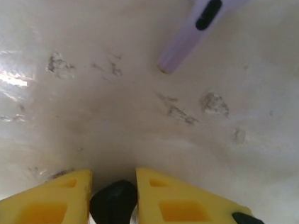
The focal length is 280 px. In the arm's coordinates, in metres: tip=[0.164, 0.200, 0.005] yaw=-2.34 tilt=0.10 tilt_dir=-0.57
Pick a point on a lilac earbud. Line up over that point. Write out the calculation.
Lilac earbud: at (212, 10)
Where the gripper would land: (114, 182)
Error right in the picture ~ 0.021 m
Error up in the picture ~ 0.058 m
Picture right, in the arm's axes = (cos(yaw), sin(yaw)) = (cos(-2.34), sin(-2.34)) = (-0.696, -0.718)
Picture up, in the arm's axes = (-sin(yaw), cos(yaw)) = (0.718, -0.696)
Move = error right * picture right + error up * picture up = 0.021 * (-0.696, -0.718) + 0.058 * (0.718, -0.696) = (0.027, -0.055) m
Target = tip + move = (0.164, 0.200) + (0.027, -0.055) = (0.191, 0.145) m
Length of the move = sqrt(0.027**2 + (-0.055)**2) = 0.061 m
Lined up already (within 0.02 m)? 0.061 >= 0.02, so no
